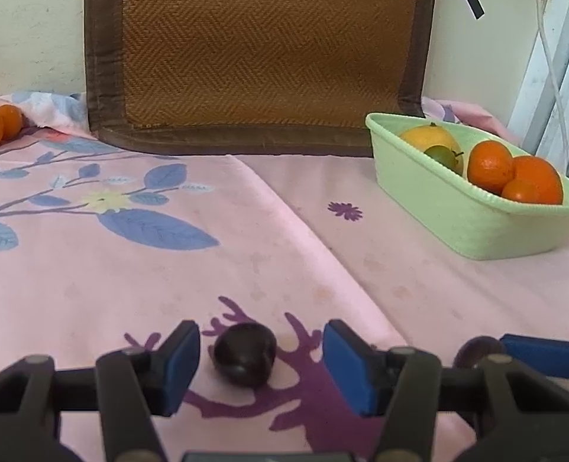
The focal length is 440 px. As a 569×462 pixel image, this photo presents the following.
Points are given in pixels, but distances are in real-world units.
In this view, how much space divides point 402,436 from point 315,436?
0.092 m

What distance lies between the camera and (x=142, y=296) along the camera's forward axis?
192 mm

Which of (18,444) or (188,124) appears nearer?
(18,444)

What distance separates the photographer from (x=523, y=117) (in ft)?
2.061

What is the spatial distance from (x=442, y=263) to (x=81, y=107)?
325 mm

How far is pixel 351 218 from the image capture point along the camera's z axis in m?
0.298

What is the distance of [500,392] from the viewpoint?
0.081 metres

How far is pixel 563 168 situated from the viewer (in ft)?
1.889

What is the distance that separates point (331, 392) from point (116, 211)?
162 mm

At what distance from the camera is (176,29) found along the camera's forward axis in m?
0.372

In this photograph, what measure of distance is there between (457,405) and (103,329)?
138 millimetres

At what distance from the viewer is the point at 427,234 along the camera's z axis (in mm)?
300

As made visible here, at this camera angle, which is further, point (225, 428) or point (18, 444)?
point (225, 428)

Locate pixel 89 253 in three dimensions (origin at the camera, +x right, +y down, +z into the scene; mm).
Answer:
(-99, 11, 208)

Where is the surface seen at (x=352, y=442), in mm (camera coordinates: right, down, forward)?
(25, 78, 148)

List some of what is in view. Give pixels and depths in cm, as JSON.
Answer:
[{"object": "dark plum", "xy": [244, 354], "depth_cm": 15.5}]

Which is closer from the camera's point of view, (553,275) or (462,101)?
(553,275)

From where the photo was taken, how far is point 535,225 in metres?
0.268
